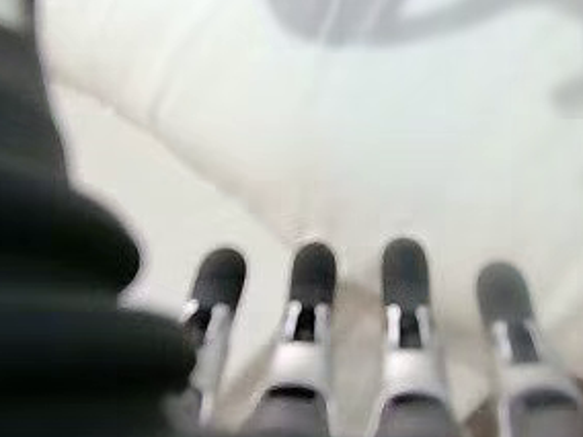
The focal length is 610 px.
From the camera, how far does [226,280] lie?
136 mm

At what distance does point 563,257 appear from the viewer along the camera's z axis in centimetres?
23.1

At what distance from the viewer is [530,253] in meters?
0.24

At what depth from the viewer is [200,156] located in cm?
33.6

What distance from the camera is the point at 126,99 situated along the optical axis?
38.4 centimetres

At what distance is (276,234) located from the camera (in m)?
0.34

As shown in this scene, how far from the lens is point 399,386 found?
0.350ft
